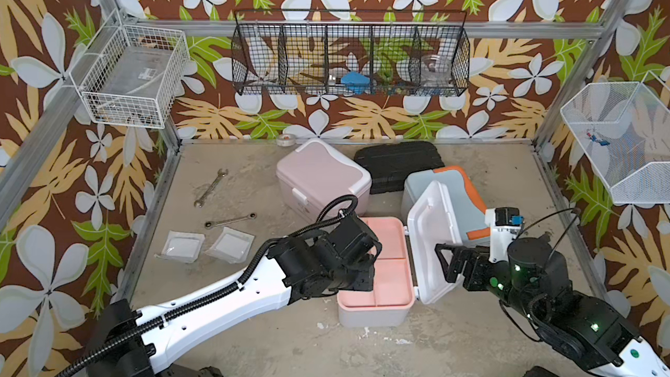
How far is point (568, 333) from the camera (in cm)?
49.2
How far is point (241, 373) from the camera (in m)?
0.81
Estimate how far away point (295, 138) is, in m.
1.25
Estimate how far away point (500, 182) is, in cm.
113.7
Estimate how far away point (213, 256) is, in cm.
96.9
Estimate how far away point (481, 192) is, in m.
1.11
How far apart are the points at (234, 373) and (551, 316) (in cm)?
62.8
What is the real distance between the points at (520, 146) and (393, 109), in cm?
44.5
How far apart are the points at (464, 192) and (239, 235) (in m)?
0.58
